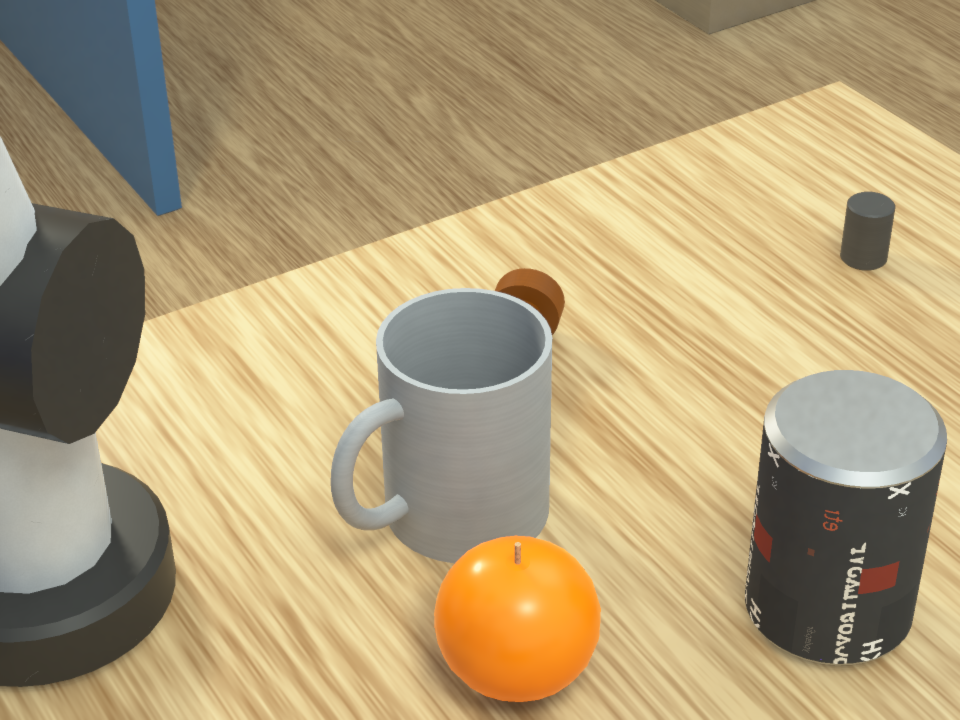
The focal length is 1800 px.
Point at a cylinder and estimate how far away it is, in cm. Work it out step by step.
Pixel: (867, 230)
Edge pixels: (862, 269), (872, 192)
Size in pixels = sqrt((872 - 862)^2 + (269 - 192)^2) = 78 px
Actual size ≈ 4.3 cm
Depth = focal length * actual size / size in pixels = 1800 * 4.3 / 78 = 99.2 cm
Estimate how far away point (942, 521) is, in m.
0.85
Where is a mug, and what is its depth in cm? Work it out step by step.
Pixel: (456, 437)
Edge pixels: (439, 560), (443, 290)
Size in pixels = sqrt((443 - 439)^2 + (560 - 290)^2) = 270 px
Actual size ≈ 12.4 cm
Depth = focal length * actual size / size in pixels = 1800 * 12.4 / 270 = 82.7 cm
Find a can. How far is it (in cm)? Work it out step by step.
Pixel: (842, 515)
Edge pixels: (829, 664), (862, 371)
Size in pixels = sqrt((862 - 829)^2 + (664 - 371)^2) = 295 px
Actual size ≈ 12.6 cm
Depth = focal length * actual size / size in pixels = 1800 * 12.6 / 295 = 76.9 cm
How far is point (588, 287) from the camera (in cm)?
100.4
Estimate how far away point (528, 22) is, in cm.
285.8
